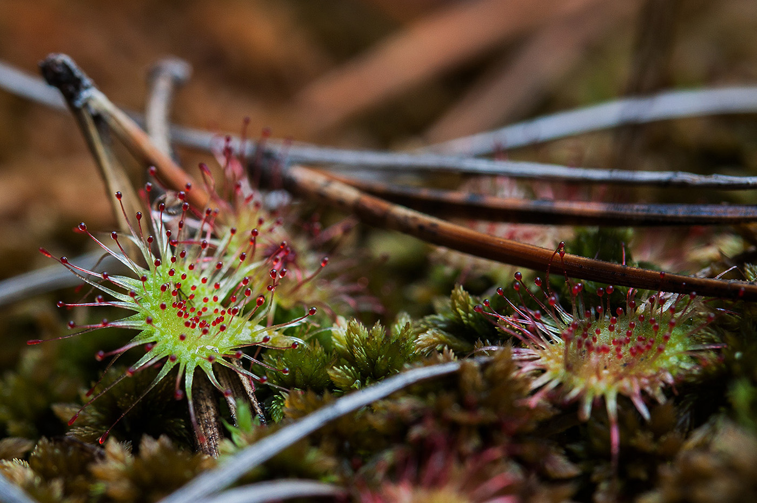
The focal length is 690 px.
- How far from the camera would you say pixel [386, 194] is (centimetres)? Round it. Number only.
= 4
- Find the distance between the pale grey stick at [164, 98] and the camera. I need it in centimetres. Round it. Number only.
= 5
- Give me the range from the camera to the thin pale twig at [92, 130]. I need it in centimetres. Round it. Number only.
= 4
- Which one is more in the foreground, pixel [652, 34] or pixel [214, 398]?
= pixel [214, 398]
- Find the depth of the dark stick tip at [65, 76]. I need it in centimetres. Round it. Number only.
= 4
